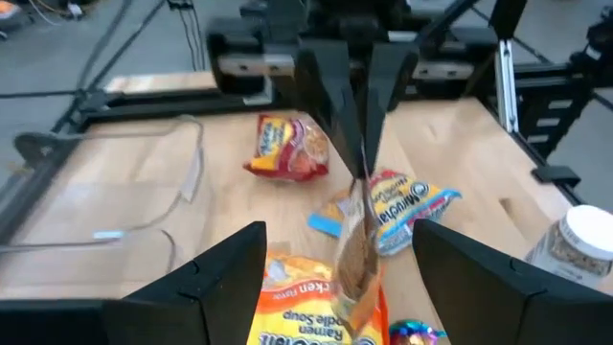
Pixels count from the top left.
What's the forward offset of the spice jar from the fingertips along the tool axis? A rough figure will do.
5 in
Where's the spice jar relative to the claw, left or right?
right
